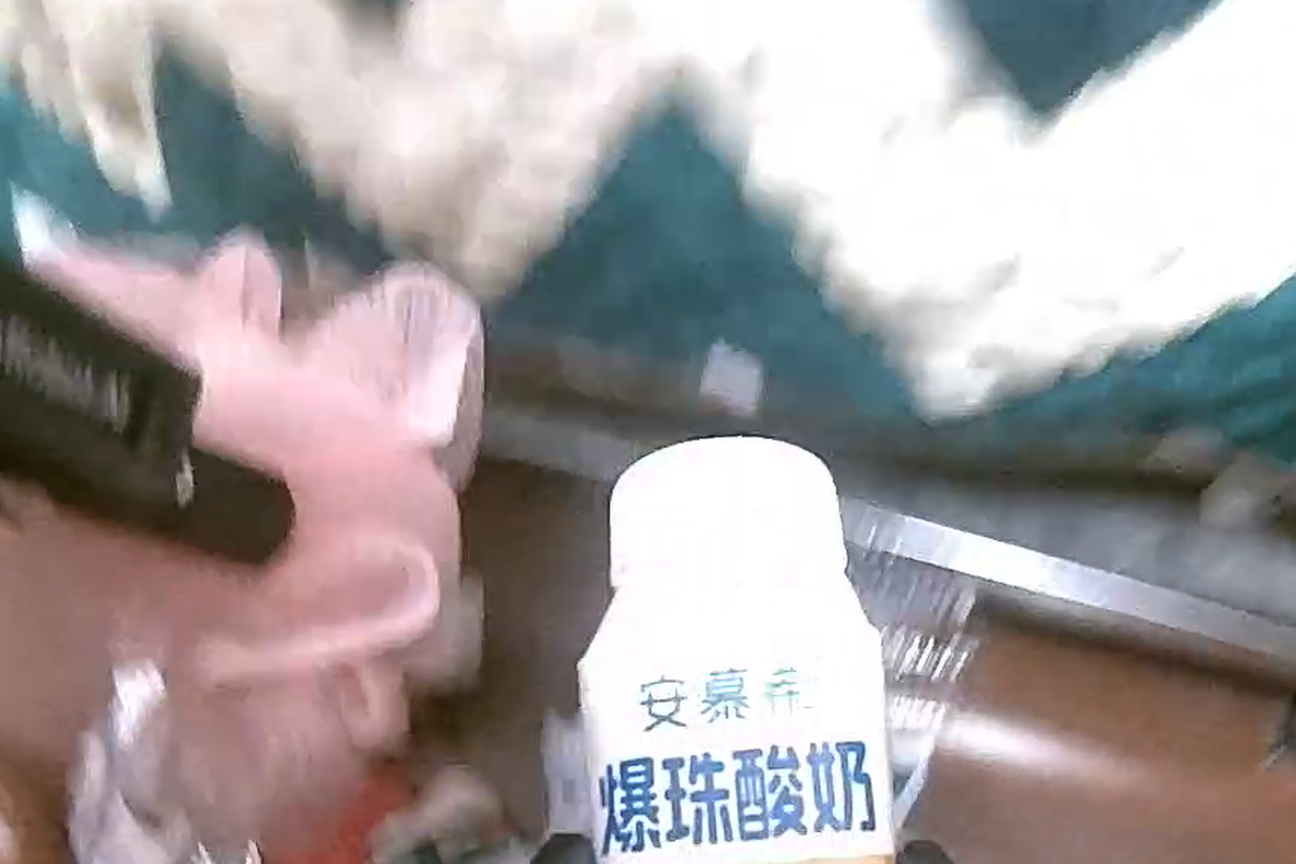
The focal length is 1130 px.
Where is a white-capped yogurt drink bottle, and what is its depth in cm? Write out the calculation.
Location: (735, 705)
Edge pixels: (595, 817), (890, 797)
Size in pixels = √((890 − 595)² + (817 − 797)²) = 296 px
True size ≈ 3.4 cm
Distance from the camera = focal length × true size ÷ size in pixels = 1130 × 3.4 ÷ 296 = 13.0 cm
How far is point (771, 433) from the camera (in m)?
0.358
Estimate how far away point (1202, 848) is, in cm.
49.3
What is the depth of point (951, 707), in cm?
51.6
